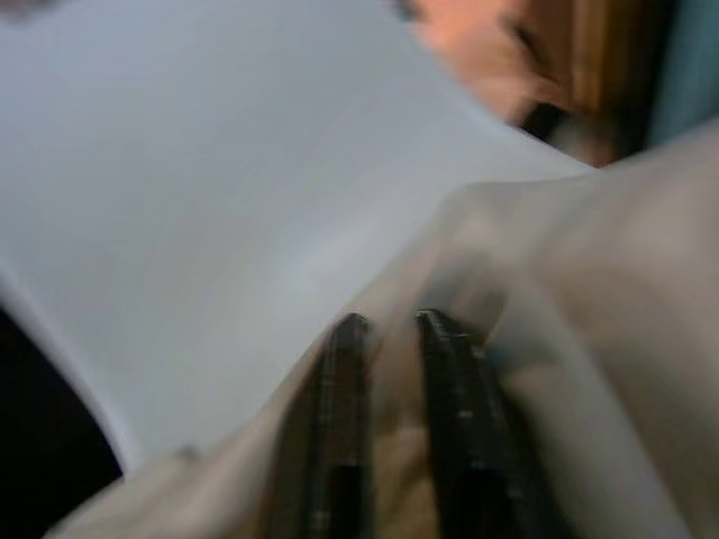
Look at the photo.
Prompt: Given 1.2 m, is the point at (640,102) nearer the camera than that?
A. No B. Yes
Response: B.

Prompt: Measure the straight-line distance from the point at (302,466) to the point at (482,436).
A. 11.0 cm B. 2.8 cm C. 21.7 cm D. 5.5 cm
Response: B.

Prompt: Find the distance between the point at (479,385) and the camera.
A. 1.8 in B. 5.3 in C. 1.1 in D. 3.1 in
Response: D.

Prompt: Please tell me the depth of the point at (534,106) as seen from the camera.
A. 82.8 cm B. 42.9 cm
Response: A.

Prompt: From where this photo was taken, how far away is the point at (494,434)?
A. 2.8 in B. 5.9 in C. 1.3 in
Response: A.

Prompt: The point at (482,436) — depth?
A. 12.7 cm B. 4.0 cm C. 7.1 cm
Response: C.

